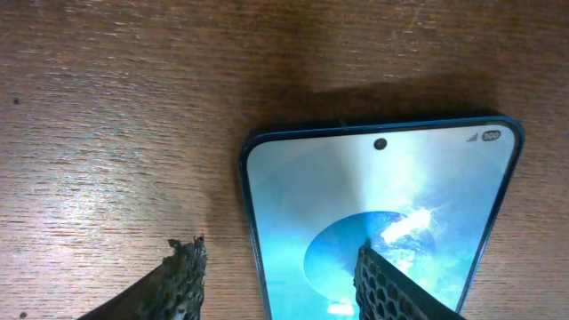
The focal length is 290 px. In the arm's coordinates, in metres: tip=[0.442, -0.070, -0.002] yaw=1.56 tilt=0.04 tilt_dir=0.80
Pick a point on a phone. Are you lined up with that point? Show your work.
Phone: at (396, 183)
Spot straight below the gripper: (282, 255)
Offset right in the picture: about 0.033 m
Offset up in the picture: about 0.030 m
Picture right, in the arm's axes = (cos(yaw), sin(yaw)) = (cos(1.56), sin(1.56)) = (0.011, 1.000)
Picture up, in the arm's axes = (-sin(yaw), cos(yaw)) = (-1.000, 0.011)
Move = offset right * picture right + offset up * picture up = 0.033 * (0.011, 1.000) + 0.030 * (-1.000, 0.011) = (-0.030, 0.033) m
New position = tip + move = (0.442, -0.070) + (-0.030, 0.033) = (0.412, -0.037) m
Length of the move = sqrt((-0.030)^2 + 0.033^2) = 0.045 m
Lined up (within 0.02 m)? 0.045 >= 0.02, so no
